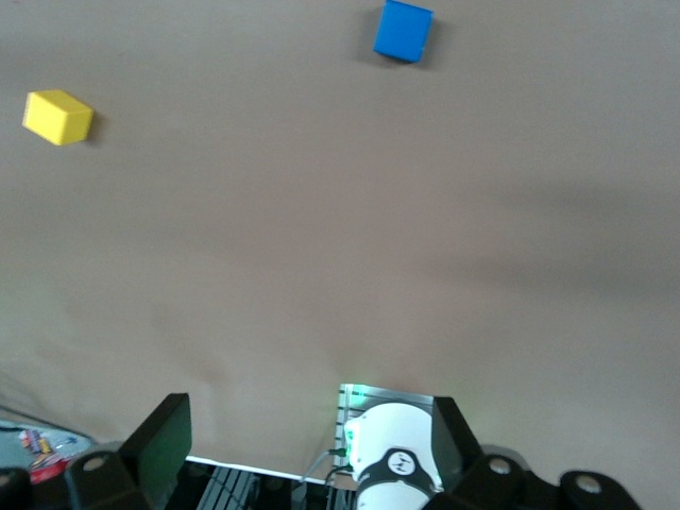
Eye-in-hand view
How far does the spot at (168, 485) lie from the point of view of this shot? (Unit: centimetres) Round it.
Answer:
I'd estimate 13 centimetres.
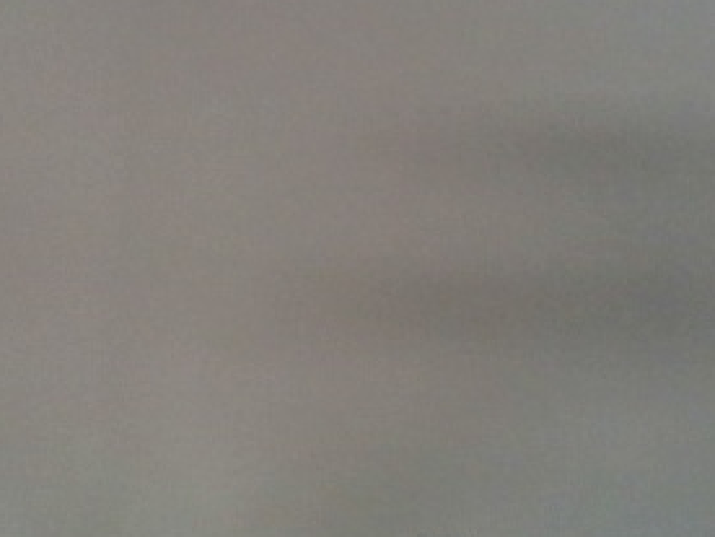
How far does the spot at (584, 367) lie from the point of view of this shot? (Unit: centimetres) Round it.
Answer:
I'd estimate 66 centimetres.
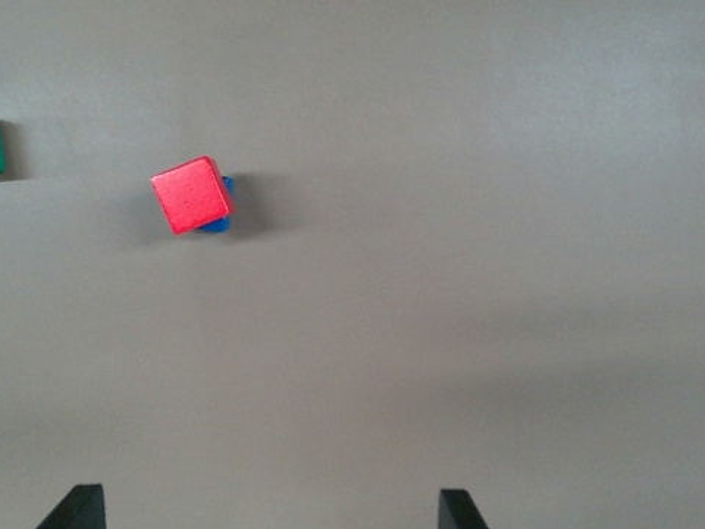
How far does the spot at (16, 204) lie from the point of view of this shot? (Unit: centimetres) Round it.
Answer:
I'd estimate 53 centimetres.
